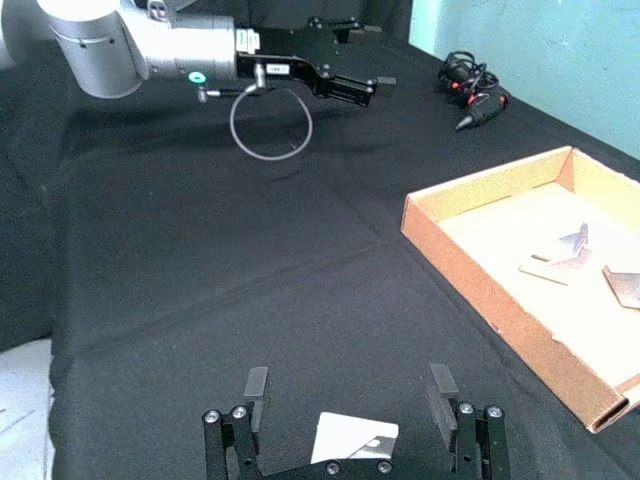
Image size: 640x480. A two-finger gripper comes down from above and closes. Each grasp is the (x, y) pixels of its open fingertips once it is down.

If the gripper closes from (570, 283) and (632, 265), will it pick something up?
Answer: No

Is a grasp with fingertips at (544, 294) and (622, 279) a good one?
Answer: No

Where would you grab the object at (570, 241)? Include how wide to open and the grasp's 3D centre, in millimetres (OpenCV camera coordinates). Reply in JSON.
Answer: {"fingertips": [[556, 235], [574, 282]], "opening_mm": 54, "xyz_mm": [200, 14, 318]}

